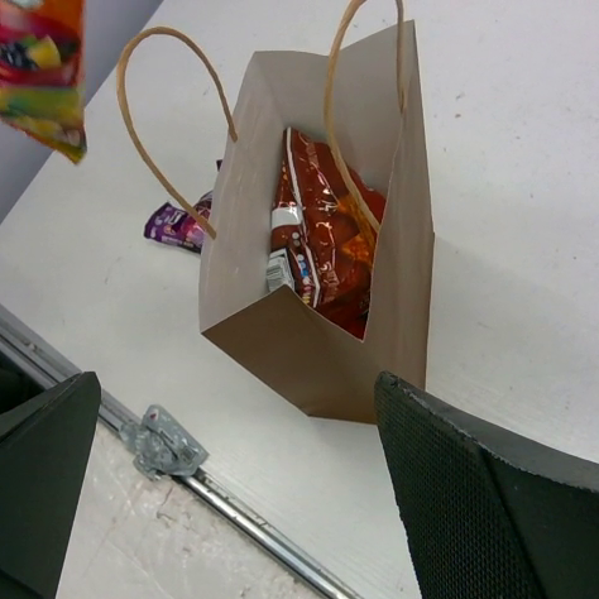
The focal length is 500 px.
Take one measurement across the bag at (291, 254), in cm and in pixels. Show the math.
Actual span ≈ 31.0 cm
Edge pixels: (265, 51), (313, 415)
Span in the image = √((313 - 265)² + (415 - 51)²) = 367 px
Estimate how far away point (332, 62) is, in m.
0.323
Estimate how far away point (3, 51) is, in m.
0.254
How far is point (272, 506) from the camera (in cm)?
49.1
